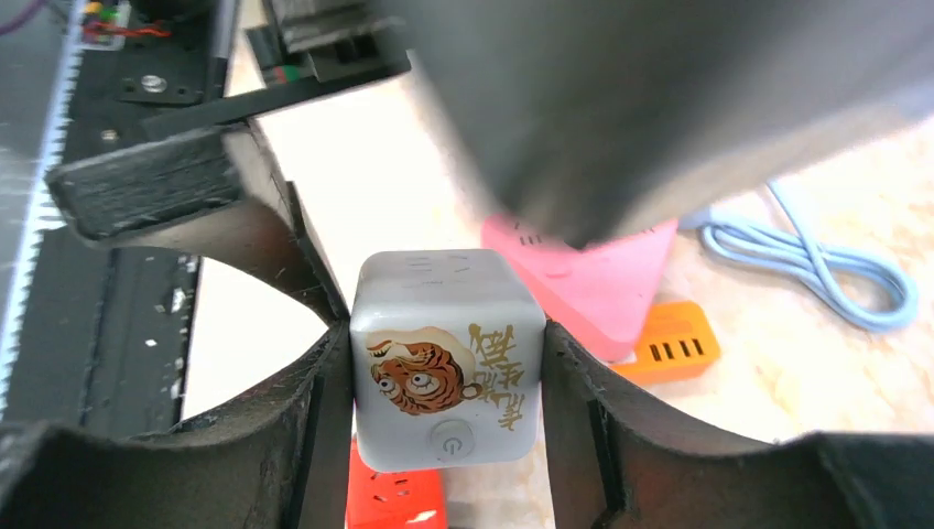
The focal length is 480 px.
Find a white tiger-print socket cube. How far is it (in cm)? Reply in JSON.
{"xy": [448, 316], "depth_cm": 13.0}
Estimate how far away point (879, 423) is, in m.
0.370
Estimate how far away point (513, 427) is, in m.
0.143
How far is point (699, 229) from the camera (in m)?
0.384
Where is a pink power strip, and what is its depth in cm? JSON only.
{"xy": [595, 285], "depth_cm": 32.3}
